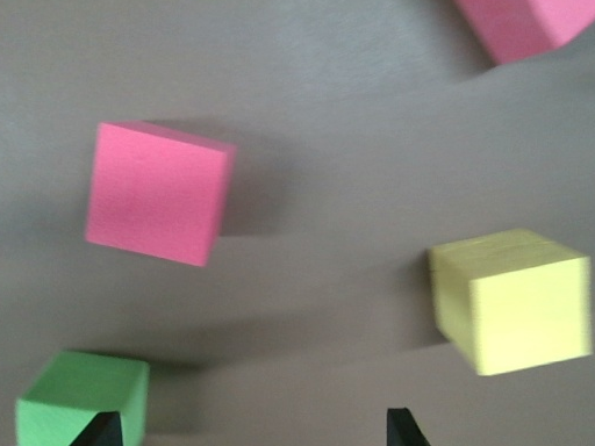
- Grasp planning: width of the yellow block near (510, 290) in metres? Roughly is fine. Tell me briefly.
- About 0.09 m, judging by the image.
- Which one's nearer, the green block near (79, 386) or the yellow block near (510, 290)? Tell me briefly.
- The yellow block.
